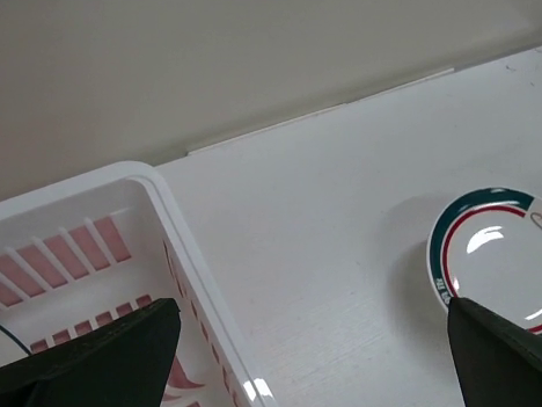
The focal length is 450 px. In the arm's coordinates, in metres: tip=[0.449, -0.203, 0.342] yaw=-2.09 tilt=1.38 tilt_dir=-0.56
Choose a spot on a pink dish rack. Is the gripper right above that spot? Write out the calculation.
Pink dish rack: at (58, 260)
Where the gripper would land: (277, 403)
Offset right in the image ≈ -0.191 m
Offset up in the image ≈ 0.126 m
Image right, in the arm's axes = (cos(yaw), sin(yaw)) = (cos(-2.09), sin(-2.09)) = (-0.496, -0.868)
Image up, in the arm's axes = (-sin(yaw), cos(yaw)) = (0.868, -0.496)
Move = offset right × image right + offset up × image up = -0.191 × (-0.496, -0.868) + 0.126 × (0.868, -0.496) = (0.204, 0.103) m
Target = tip + move = (0.449, -0.203) + (0.204, 0.103) = (0.653, -0.100) m
Distance to move = √(0.204² + 0.103²) = 0.229 m
Lined up (within 0.02 m)? 0.229 ≥ 0.02, so no
